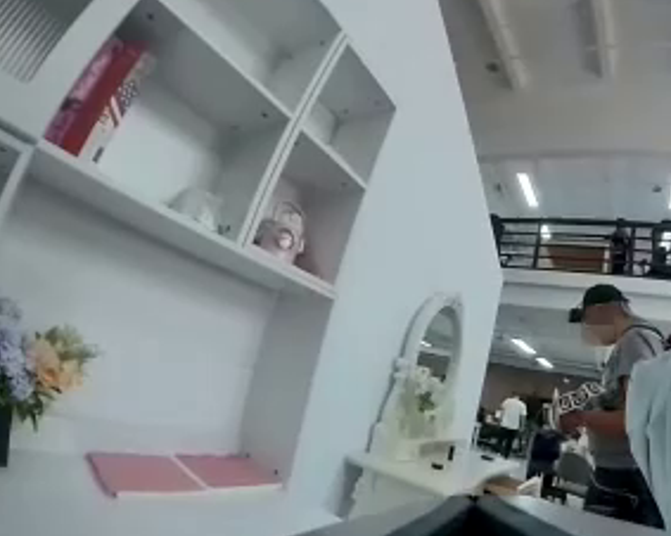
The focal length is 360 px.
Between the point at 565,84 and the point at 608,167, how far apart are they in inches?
60.69

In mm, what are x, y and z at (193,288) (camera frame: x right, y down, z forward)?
(-355, 44, 924)

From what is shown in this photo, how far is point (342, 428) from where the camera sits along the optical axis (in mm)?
1303

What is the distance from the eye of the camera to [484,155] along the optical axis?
5.33 metres

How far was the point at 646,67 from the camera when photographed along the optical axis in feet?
12.09

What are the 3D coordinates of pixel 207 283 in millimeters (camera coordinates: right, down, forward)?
(-327, 34, 951)

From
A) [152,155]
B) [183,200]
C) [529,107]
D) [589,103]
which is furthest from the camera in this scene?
[529,107]

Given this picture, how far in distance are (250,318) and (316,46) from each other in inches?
29.59

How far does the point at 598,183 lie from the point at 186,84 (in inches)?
244.05

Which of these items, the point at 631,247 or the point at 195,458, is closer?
the point at 195,458

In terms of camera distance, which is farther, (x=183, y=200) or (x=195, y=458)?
(x=195, y=458)

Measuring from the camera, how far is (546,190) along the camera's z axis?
5.52 meters

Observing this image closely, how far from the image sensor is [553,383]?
16.874 feet

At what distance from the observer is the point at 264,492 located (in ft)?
2.55

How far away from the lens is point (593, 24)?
3.68 metres

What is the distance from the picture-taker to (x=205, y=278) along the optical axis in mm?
948

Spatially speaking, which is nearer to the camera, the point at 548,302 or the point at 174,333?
the point at 174,333

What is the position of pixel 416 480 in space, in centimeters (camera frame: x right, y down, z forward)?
(24.1, 73.7, 108.9)

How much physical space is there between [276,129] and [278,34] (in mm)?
360

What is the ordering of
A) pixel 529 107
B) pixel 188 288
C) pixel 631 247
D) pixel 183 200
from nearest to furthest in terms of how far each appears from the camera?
1. pixel 183 200
2. pixel 188 288
3. pixel 631 247
4. pixel 529 107

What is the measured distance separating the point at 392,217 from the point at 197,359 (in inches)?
36.54

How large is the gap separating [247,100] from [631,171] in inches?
236.01

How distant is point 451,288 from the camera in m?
1.92
